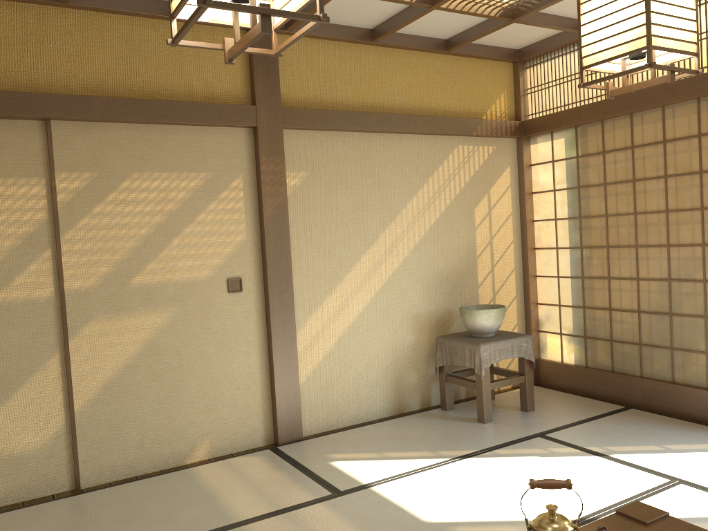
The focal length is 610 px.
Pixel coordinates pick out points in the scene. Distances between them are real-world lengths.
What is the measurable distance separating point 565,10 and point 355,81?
1.63m

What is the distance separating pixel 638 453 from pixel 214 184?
3187 mm

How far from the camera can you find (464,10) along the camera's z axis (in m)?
4.16

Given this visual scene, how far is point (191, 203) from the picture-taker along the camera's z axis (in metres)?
4.06

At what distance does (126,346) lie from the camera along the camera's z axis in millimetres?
3861

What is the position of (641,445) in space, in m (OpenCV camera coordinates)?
(1.82, 1.14, 3.87)

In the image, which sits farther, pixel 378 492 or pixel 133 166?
pixel 133 166

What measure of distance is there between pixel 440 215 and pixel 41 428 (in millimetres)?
3266

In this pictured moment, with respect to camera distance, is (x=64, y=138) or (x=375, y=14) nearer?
(x=64, y=138)

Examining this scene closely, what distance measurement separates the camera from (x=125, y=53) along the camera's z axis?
12.6 ft

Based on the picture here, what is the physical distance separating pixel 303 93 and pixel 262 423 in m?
2.38

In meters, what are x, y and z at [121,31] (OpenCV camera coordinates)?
(-1.45, -1.46, 3.82)

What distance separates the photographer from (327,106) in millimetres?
4552

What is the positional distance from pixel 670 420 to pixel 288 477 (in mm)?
2706

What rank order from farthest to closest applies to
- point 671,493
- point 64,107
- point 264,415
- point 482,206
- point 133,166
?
point 482,206 > point 264,415 > point 133,166 > point 64,107 > point 671,493

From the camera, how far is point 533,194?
5.51 m

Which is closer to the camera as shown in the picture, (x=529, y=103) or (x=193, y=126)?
(x=193, y=126)

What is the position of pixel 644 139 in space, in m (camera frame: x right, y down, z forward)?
(2.15, -0.93, 4.54)

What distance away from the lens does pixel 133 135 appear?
3.87 meters

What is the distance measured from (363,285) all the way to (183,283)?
1377 millimetres

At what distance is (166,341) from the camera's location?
3980 millimetres

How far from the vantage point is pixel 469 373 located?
16.4ft

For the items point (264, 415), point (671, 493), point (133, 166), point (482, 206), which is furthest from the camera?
point (482, 206)
